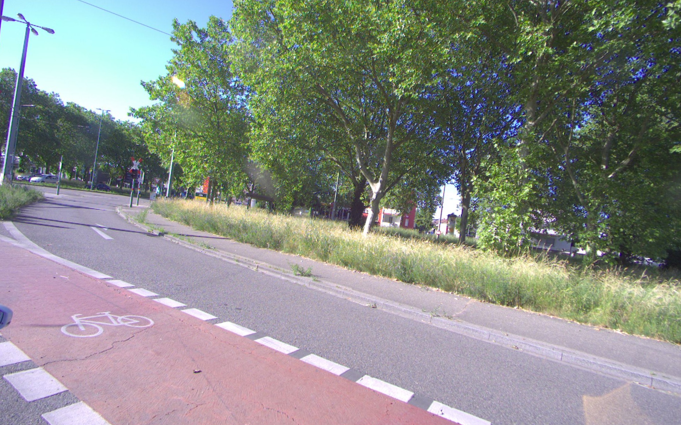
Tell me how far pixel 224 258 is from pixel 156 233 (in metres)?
5.86

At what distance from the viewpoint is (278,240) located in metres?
13.4

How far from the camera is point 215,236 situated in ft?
49.6

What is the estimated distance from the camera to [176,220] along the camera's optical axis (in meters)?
19.9

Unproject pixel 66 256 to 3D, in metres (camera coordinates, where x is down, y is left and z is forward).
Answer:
(0.91, 5.79, 7.43)

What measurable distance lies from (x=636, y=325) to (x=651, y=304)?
0.60m

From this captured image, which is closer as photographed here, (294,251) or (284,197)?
(294,251)

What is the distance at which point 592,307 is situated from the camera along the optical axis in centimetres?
758

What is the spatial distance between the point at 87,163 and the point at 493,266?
275ft

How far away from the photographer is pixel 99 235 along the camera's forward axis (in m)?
11.7

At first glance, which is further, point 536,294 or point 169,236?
point 169,236

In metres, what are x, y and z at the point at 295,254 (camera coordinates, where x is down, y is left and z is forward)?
(1.37, 1.52, 11.97)

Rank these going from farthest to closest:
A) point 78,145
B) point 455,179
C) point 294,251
point 78,145, point 455,179, point 294,251

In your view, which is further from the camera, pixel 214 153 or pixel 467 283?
pixel 214 153

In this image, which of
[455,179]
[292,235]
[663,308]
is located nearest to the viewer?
[663,308]

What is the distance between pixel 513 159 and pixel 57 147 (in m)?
78.5

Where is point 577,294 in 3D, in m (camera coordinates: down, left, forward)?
(1.75, -5.23, 7.69)

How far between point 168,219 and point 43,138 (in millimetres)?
59410

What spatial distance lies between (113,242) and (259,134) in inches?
382

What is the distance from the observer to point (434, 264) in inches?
355

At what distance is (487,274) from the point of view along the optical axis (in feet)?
27.9

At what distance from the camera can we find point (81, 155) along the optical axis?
70.8 m

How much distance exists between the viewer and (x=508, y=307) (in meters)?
7.58
